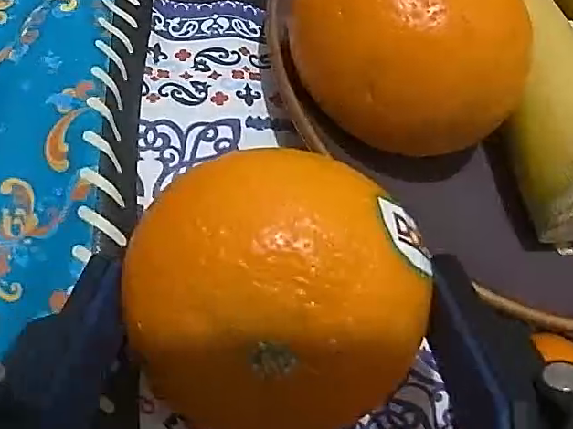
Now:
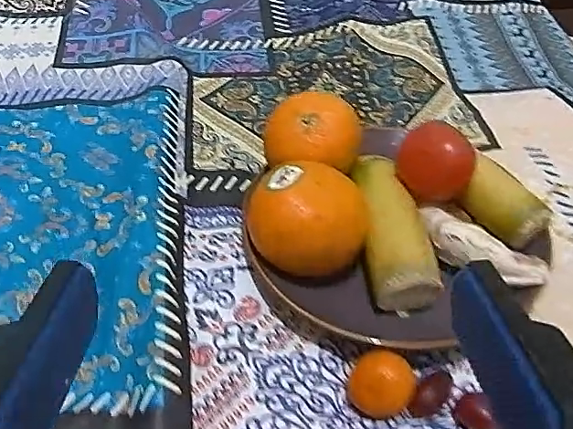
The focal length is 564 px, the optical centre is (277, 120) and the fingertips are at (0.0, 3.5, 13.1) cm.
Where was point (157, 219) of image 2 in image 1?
[100, 12]
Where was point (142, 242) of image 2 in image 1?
[62, 55]
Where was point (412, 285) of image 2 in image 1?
out of view
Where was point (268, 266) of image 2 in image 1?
[323, 123]
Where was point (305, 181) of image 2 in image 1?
out of view
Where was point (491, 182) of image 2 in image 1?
out of view
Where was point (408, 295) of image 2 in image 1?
out of view
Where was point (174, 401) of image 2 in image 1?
out of view
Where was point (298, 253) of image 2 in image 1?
[407, 98]
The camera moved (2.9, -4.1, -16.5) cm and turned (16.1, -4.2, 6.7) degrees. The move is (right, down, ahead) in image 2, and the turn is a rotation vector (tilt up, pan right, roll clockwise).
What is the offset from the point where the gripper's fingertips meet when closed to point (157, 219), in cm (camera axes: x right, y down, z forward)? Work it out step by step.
Same point in image 1: (100, 12)
Lens distortion: too large to triangulate
Depth by eye ≈ 33.1 cm
Right of the camera ≈ -7.2 cm
Down from the camera ≈ 6.0 cm
Offset = (right, down, depth) − fingertips = (-7.2, 6.0, 33.1) − (0.0, 3.5, 13.1) = (-7.2, 2.5, 20.0) cm
Is that point where the fingertips would close? no
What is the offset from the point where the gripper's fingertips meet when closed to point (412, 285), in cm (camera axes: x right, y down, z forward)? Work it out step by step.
Same point in image 1: out of view, so can't triangulate
Depth by eye ≈ 27.4 cm
Right of the camera ≈ 6.9 cm
Down from the camera ≈ 8.4 cm
Offset = (right, down, depth) − fingertips = (6.9, 8.4, 27.4) − (0.0, 3.5, 13.1) = (6.9, 4.9, 14.3) cm
Is that point where the fingertips would close? no
